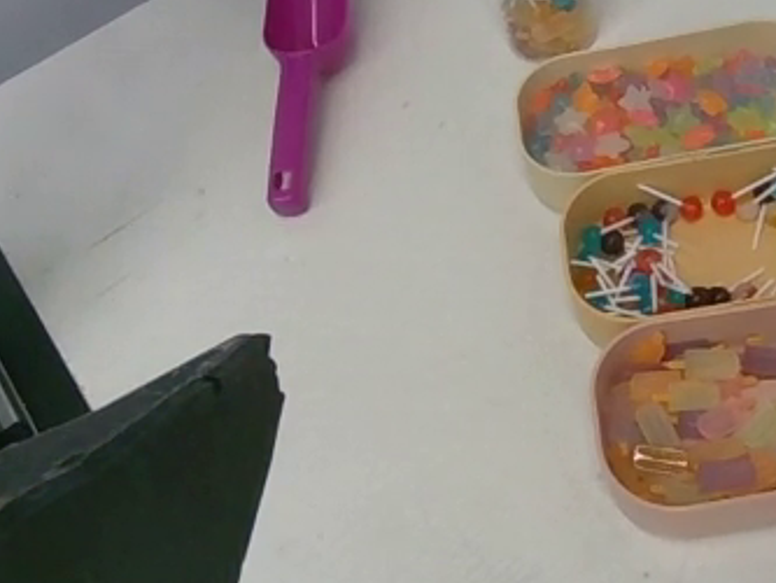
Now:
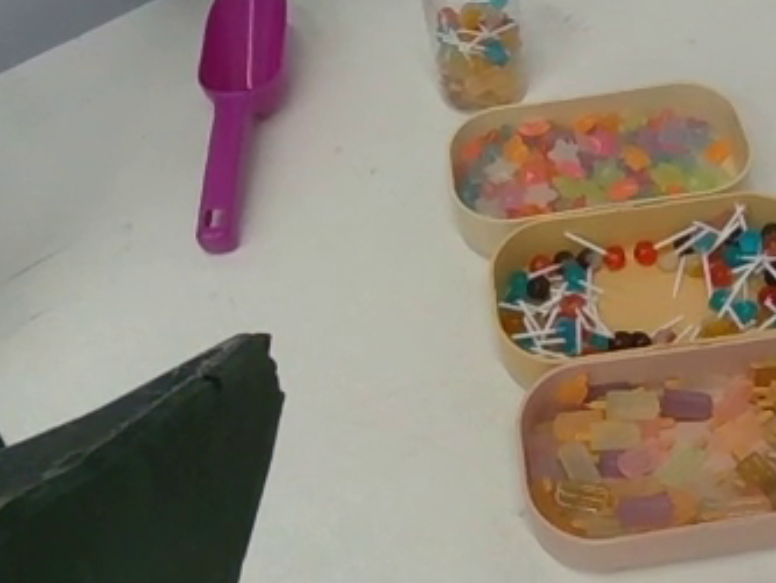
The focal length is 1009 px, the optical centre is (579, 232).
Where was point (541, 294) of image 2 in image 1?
[615, 250]
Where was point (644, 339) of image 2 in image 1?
[723, 294]
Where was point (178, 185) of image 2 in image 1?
[249, 148]
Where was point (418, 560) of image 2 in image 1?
[495, 525]
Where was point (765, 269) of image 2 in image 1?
out of view
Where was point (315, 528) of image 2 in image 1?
[392, 493]
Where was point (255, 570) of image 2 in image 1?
[334, 535]
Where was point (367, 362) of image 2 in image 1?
[439, 323]
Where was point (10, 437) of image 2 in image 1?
[97, 404]
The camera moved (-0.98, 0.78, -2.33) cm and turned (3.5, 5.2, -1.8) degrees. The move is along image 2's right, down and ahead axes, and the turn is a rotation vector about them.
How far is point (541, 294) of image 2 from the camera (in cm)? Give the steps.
Same point in image 1: (615, 250)
Lens distortion: small
Without the rotation = (615, 250) rotated by (-3.5, -5.2, 1.8) degrees = (522, 312)
Parallax in x = 522 - 541 = -19 px
Pixels from centre = 522 - 579 = -57 px
Depth = (focal length · move right - pixels from centre · move ahead) / parallax = (1009 · (-0.98) - (-57) · (-2.33)) / (-19) = (-988.82 - 132.81) / (-19) = -1121.63 / (-19) = 59.0 cm
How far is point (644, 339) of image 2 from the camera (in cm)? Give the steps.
Same point in image 1: (723, 294)
Lens distortion: small
Without the rotation = (723, 294) rotated by (-3.5, -5.2, 1.8) degrees = (628, 358)
Parallax in y = 358 - 339 = 19 px
Pixels from centre = 358 - 232 = 126 px
Depth = (focal length · move down - pixels from centre · move ahead) / parallax = (1009 · 0.78 - 126 · (-2.33)) / 19 = (787.02 - (-293.58)) / 19 = 1080.6 / 19 = 56.9 cm
